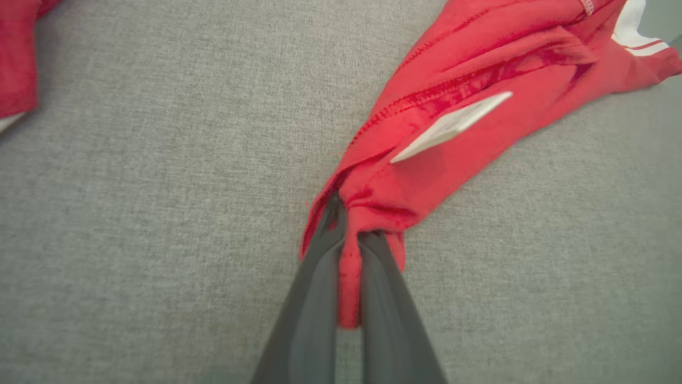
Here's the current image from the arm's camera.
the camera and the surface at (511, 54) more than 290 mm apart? Nope.
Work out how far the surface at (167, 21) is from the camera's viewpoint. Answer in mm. It's 132 mm away.
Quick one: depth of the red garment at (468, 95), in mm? About 132 mm.
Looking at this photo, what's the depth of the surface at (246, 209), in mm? It's 101 mm away.
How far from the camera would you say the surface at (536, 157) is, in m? I'd estimate 0.145 m.
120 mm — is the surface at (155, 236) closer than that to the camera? Yep.
